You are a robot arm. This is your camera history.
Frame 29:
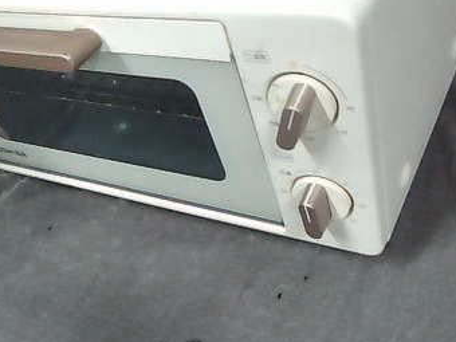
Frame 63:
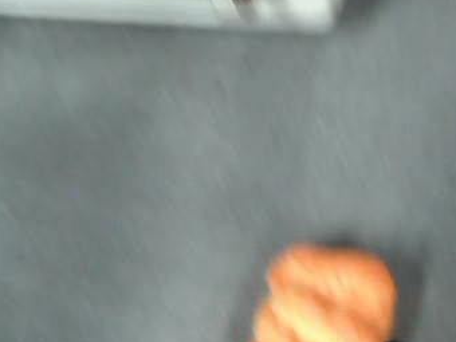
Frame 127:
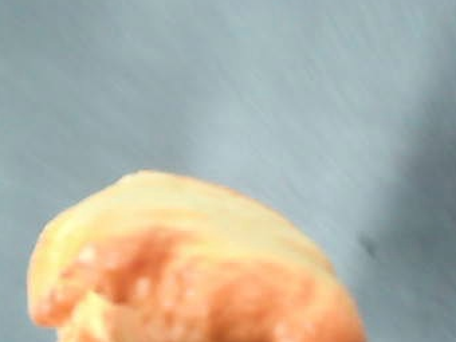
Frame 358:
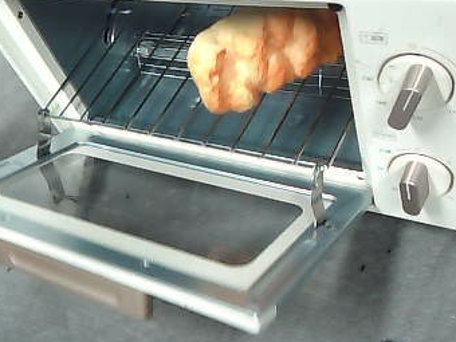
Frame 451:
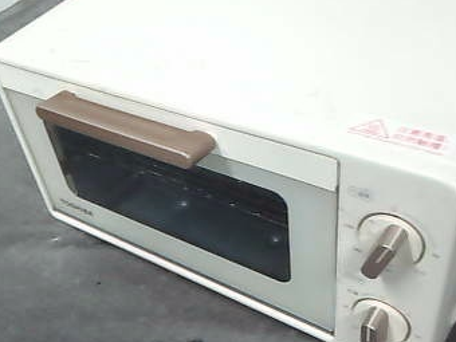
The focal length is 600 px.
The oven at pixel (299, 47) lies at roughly 40.9 centimeters from the camera.
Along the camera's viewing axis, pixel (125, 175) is 49.0 centimeters out.
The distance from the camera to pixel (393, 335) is 38.7 centimeters.
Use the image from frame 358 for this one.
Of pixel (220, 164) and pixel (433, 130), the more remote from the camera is pixel (220, 164).
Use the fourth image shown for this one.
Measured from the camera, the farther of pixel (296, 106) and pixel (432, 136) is pixel (296, 106).
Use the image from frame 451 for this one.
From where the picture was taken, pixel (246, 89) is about 38.0 centimeters away.
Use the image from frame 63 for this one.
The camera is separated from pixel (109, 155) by 36.3 centimeters.
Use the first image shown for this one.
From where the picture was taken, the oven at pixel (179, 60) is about 32.0 centimeters away.
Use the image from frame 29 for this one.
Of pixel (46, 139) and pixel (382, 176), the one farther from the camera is pixel (46, 139).
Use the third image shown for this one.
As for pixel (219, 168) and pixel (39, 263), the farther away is pixel (219, 168).
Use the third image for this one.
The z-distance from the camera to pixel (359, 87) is 27.6 centimeters.
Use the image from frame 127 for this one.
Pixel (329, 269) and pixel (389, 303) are 16.9 centimeters apart.
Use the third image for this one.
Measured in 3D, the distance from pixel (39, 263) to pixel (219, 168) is 20.1 centimeters.
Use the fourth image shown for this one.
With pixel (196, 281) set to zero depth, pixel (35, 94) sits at 19.5 centimeters.
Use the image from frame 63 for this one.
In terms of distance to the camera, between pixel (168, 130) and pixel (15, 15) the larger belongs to pixel (15, 15).
